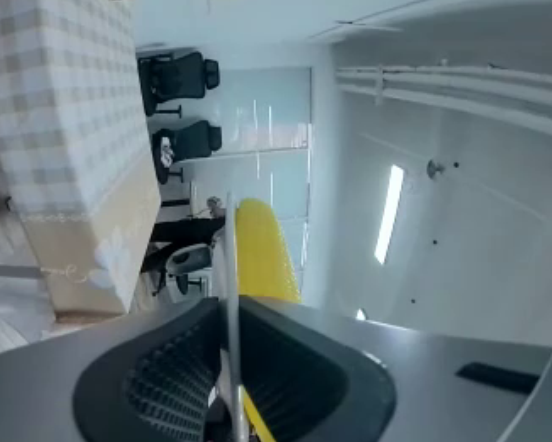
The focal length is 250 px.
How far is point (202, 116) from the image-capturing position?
2858 mm

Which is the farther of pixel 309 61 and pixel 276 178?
pixel 276 178

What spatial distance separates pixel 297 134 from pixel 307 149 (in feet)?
0.897

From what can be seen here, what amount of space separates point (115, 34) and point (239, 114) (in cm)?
259.9

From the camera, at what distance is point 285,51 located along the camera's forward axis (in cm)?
271.8

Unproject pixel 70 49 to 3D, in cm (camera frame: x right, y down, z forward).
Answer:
(-37.5, -31.3, 30.8)

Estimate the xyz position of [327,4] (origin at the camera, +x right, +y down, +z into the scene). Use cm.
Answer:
(35.5, -120.3, 115.5)

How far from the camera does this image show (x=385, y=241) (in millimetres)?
2991

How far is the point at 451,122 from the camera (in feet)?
8.252

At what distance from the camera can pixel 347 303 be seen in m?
5.065

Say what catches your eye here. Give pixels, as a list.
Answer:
- corn (263, 246)
- plate (229, 258)

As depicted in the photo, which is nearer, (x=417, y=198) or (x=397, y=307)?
(x=417, y=198)

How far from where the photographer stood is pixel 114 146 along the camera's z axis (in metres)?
0.546

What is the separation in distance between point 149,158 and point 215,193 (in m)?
2.586

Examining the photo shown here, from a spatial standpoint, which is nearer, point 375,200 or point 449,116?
point 449,116

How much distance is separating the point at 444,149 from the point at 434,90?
1.077 meters

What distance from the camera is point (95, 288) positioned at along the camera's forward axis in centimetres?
50.9

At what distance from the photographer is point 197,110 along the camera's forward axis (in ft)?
9.197
